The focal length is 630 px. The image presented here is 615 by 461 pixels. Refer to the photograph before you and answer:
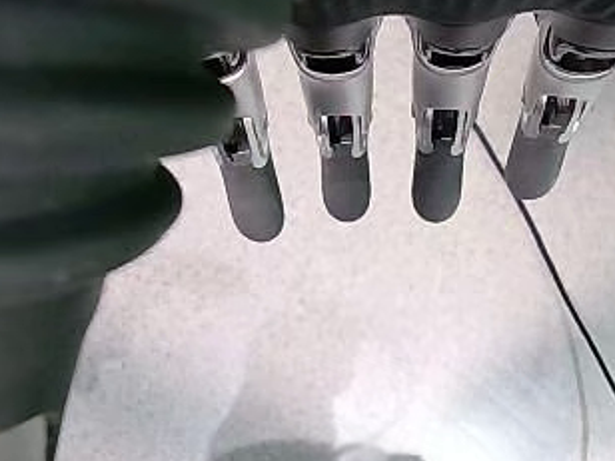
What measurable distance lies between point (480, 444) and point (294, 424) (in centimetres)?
16.1

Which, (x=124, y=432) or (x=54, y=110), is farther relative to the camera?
(x=124, y=432)

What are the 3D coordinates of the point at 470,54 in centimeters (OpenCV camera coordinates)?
(3.3, -3.5, 13.6)

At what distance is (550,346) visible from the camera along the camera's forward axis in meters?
0.523

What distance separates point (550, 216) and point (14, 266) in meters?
0.549

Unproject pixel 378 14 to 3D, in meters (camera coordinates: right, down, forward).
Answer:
(0.009, -0.026, 0.085)

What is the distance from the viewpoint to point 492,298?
0.530 metres

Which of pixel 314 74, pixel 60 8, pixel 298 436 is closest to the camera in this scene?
pixel 60 8

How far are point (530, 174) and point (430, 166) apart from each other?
1.09 inches

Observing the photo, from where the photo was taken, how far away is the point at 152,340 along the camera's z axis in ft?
1.741

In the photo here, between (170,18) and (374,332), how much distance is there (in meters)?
0.492

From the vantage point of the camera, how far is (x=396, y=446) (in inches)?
20.13

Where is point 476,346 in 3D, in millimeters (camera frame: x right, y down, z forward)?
(144, 97, 524)

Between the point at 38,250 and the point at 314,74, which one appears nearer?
the point at 38,250

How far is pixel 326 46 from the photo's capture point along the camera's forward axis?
11.4 centimetres

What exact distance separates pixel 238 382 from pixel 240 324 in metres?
0.048

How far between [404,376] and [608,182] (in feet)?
0.814

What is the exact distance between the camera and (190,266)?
542 mm

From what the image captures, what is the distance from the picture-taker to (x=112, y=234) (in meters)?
0.056

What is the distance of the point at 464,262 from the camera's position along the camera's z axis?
53.5 cm

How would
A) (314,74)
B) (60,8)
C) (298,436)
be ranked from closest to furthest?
(60,8), (314,74), (298,436)

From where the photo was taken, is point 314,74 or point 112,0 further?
point 314,74

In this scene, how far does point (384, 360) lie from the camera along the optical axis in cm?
52.5
